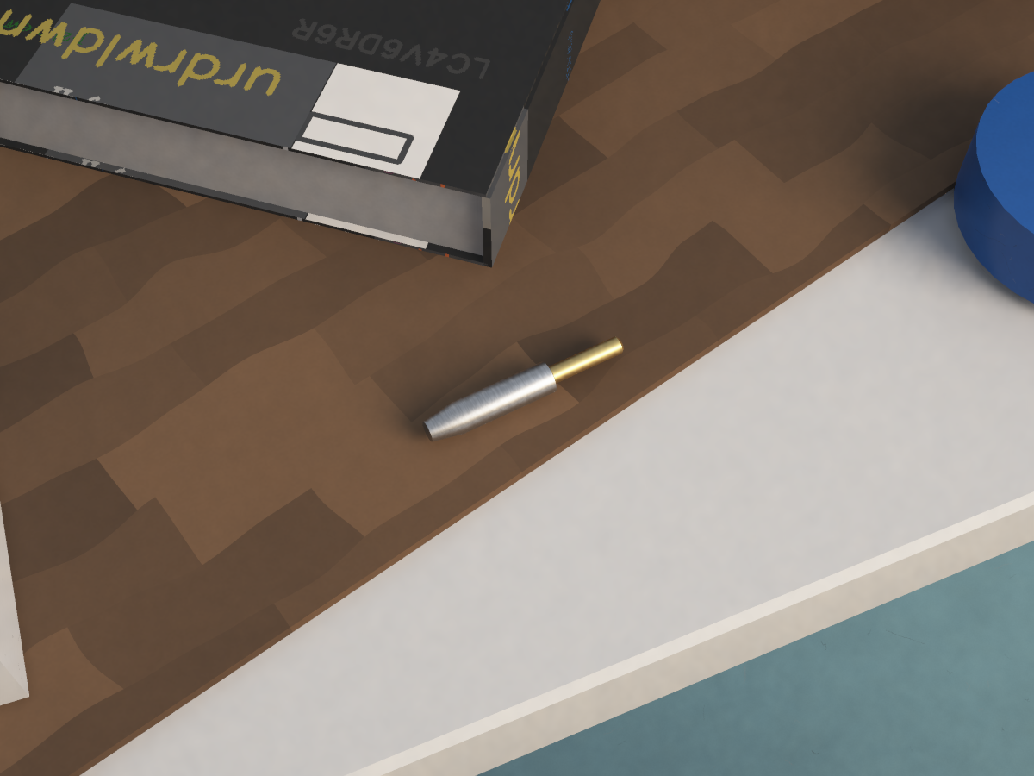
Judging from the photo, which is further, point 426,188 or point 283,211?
point 283,211

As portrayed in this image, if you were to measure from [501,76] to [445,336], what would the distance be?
6.2 cm

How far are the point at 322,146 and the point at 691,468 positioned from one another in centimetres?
10.7

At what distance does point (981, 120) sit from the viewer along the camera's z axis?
315 millimetres

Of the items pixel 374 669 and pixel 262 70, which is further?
pixel 262 70

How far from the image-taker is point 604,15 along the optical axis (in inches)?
14.23

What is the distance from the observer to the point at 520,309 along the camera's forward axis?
1.013ft

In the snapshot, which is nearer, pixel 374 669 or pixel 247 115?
pixel 374 669

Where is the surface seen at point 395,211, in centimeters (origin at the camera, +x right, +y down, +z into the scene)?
(-2.8, -4.0, 31.2)

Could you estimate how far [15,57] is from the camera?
1.040 ft

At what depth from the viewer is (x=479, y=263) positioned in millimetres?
315

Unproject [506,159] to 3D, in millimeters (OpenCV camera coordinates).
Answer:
(-2, -50, 301)

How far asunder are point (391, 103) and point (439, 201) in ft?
0.085

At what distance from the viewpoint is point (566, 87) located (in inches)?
13.66

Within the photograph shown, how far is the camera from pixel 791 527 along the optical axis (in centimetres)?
28.2

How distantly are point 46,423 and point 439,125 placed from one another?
10.7 centimetres

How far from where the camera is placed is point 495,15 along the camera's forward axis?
12.80 inches
